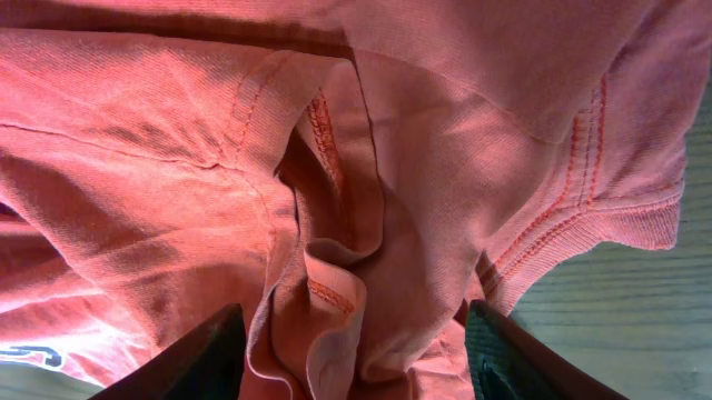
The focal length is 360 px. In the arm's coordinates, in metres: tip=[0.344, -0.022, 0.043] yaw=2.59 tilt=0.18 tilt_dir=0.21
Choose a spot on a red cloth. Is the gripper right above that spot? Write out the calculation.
Red cloth: at (337, 165)
Spot straight below the gripper: (368, 236)
Offset right in the image ≈ -0.012 m
Offset up in the image ≈ 0.025 m
Image right, in the arm's axes = (cos(yaw), sin(yaw)) = (cos(2.59), sin(2.59)) = (-0.852, 0.524)
Image up, in the arm's axes = (-sin(yaw), cos(yaw)) = (-0.524, -0.852)
Move = offset right * image right + offset up * image up = -0.012 * (-0.852, 0.524) + 0.025 * (-0.524, -0.852) = (-0.003, -0.028) m
Goal = tip + move = (0.344, -0.022) + (-0.003, -0.028) = (0.341, -0.050) m
Length of the move = sqrt((-0.003)^2 + (-0.028)^2) = 0.028 m
Lined up (within 0.02 m)? 0.028 >= 0.02, so no
